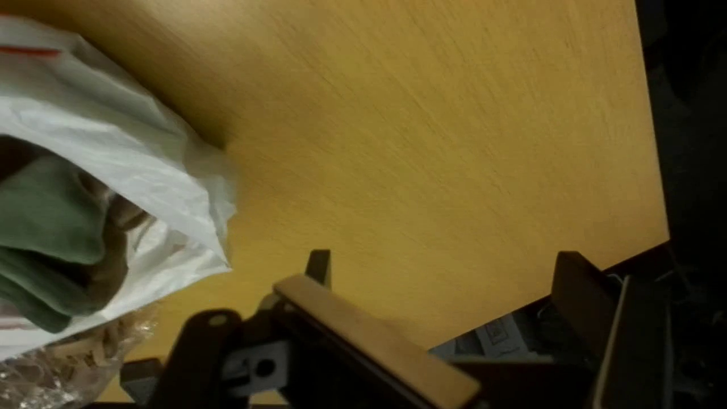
Input: camera to the spot at (x=262, y=32) distance pls
In centimetres, please.
Output: approx. 26.5 cm
Input: Where along the depth axis is the spot at (x=492, y=119), counting from the camera, in centimetres?
Output: approx. 37.4 cm
Input: Between the spot at (x=232, y=223) and the spot at (x=81, y=50), what's the distance, in centimetres?
Output: approx. 20.7 cm
Input: Is the camera more than 50 cm away from the spot at (x=81, y=50)?
Output: nope
Input: The spot at (x=232, y=223) is how far from the camera, in centimetres?
Output: approx. 40.7 cm
Input: Estimate depth: the spot at (x=380, y=147). In centimetres, please.
Output: approx. 37.1 cm
Input: Is the spot at (x=473, y=29) nearer the camera than the spot at (x=84, y=391) is?
Output: yep
Input: Quick check: how far is the spot at (x=262, y=32) from the spot at (x=492, y=119), in centimetres?
Output: approx. 21.2 cm
